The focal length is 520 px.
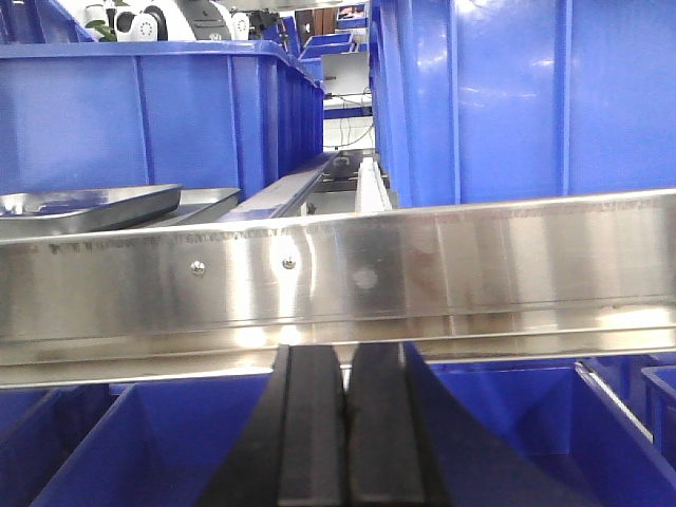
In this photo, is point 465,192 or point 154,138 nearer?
point 465,192

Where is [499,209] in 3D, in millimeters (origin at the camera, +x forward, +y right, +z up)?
(286, 88, 15)

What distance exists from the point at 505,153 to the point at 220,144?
1.153 ft

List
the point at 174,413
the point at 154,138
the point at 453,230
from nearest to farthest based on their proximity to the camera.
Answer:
the point at 453,230, the point at 154,138, the point at 174,413

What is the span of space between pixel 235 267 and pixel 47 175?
1.306 feet

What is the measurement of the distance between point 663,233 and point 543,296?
0.071 m

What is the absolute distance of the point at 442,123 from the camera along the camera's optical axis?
1.038ft

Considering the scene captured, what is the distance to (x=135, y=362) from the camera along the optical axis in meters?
0.319

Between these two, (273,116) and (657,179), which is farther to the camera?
(273,116)

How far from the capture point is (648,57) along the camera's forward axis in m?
0.303

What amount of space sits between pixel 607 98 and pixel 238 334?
26.0 cm

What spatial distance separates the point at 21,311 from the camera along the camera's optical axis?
312 mm

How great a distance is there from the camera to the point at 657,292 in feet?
0.979

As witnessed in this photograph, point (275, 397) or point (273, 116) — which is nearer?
point (275, 397)

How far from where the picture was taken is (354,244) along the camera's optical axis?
0.302m

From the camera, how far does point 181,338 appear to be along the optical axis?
1.037ft

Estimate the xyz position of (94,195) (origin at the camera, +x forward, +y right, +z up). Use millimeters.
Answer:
(477, -221, 37)

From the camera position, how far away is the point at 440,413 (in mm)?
83

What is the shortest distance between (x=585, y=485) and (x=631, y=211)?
80.2 centimetres

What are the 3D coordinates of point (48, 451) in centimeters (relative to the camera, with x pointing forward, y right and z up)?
(83.5, -46.2, -34.3)

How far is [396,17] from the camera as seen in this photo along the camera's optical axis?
315 millimetres

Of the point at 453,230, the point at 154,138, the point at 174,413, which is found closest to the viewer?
the point at 453,230

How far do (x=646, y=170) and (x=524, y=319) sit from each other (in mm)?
117
